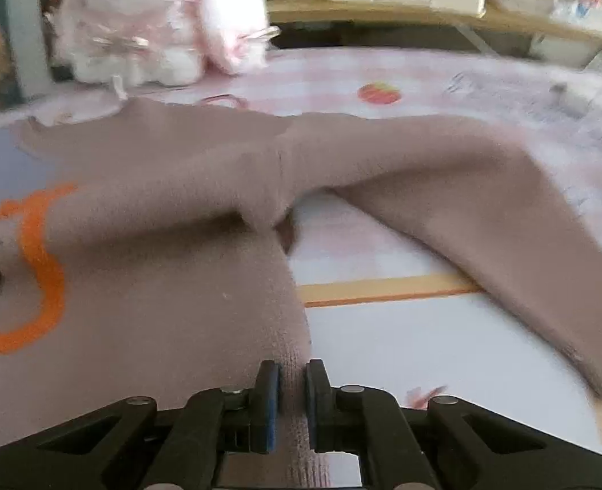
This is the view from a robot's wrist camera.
pixel column 562, row 31 camera range	0.426m.
sensor-to-pixel column 375, row 217 distance	0.256m.
pixel column 382, row 298 observed depth	0.219m.
pixel column 216, row 89 depth	0.377m.
closer to camera (pixel column 437, row 376 vs pixel column 479, row 174)	Pixel column 437, row 376.
direct distance pixel column 382, row 298–pixel column 216, row 89	0.264m.
pixel column 380, row 83 depth	0.374m.
